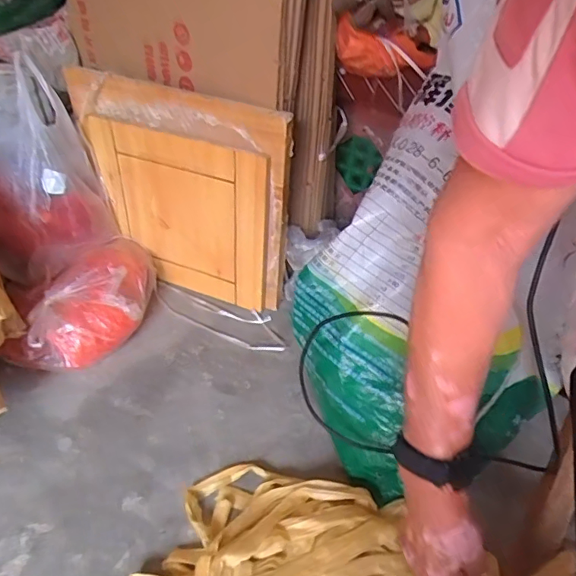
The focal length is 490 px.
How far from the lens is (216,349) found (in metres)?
0.823

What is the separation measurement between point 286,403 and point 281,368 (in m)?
0.069

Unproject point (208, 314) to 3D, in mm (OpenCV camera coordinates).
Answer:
(-141, 48, 874)

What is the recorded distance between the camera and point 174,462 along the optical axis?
680 mm

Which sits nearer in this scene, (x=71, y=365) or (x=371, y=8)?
(x=371, y=8)

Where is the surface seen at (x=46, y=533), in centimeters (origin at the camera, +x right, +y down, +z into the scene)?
(-29.9, 30.5, 60.9)

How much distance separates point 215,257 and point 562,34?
27.56 inches

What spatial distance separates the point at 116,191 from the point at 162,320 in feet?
0.794

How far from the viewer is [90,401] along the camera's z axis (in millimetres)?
745

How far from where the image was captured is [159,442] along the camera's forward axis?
70.0cm

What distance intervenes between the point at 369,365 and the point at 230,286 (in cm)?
33.2

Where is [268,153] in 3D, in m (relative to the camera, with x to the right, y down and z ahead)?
(-0.028, -0.194, 0.711)

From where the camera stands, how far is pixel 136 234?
89.4 cm

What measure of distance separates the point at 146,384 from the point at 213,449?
0.518 ft

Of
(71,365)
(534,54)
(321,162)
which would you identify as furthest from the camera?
(321,162)

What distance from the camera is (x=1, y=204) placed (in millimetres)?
792

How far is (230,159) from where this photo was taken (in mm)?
734

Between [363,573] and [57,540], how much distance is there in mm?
373

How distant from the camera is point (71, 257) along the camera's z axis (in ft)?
2.787

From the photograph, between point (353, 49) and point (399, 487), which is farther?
point (353, 49)

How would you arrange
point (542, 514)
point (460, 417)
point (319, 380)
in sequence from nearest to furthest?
point (460, 417) < point (542, 514) < point (319, 380)

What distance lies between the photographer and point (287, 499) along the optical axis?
612 mm

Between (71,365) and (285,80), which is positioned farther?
(71,365)
